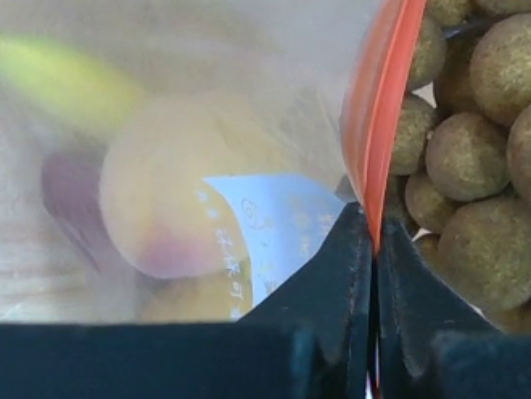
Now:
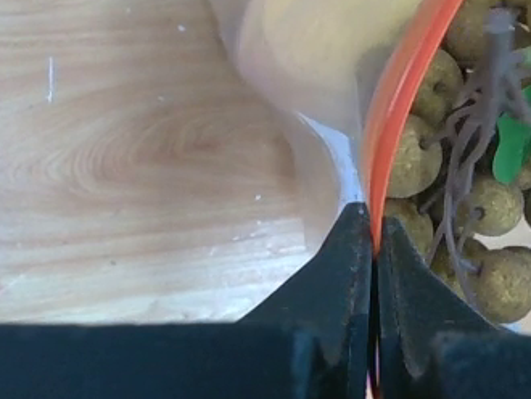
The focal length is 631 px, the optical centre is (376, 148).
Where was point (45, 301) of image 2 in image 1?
hidden
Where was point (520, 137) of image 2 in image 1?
moved
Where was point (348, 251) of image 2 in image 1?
on the gripper
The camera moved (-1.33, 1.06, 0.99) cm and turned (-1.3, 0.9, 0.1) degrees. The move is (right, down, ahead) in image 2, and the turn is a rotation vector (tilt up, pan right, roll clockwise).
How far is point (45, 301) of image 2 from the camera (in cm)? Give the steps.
Match in image 1: hidden, so can't triangulate
Depth ~ 31.0 cm
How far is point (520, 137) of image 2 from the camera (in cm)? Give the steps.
Match in image 1: it moved, so can't triangulate
Depth ~ 17.5 cm
